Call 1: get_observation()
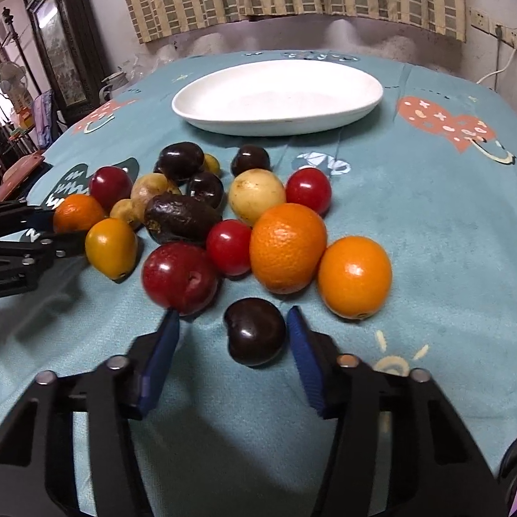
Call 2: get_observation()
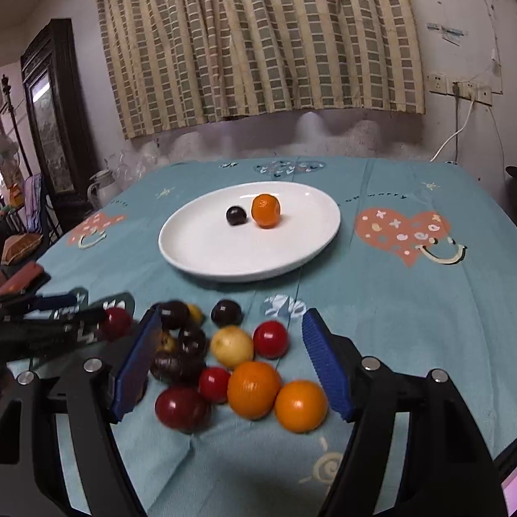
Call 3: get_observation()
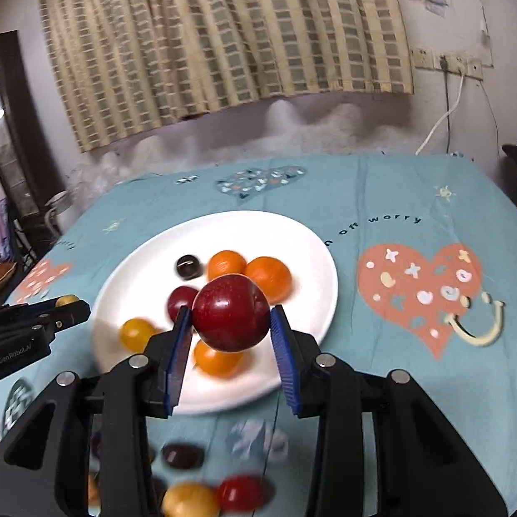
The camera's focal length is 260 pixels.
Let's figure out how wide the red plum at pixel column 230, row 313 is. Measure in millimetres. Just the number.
36
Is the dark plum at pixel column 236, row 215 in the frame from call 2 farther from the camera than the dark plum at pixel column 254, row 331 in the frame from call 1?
yes
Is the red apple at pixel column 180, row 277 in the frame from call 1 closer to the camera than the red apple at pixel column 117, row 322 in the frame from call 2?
yes
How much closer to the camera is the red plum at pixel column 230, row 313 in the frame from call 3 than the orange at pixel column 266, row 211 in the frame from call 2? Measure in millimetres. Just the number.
240
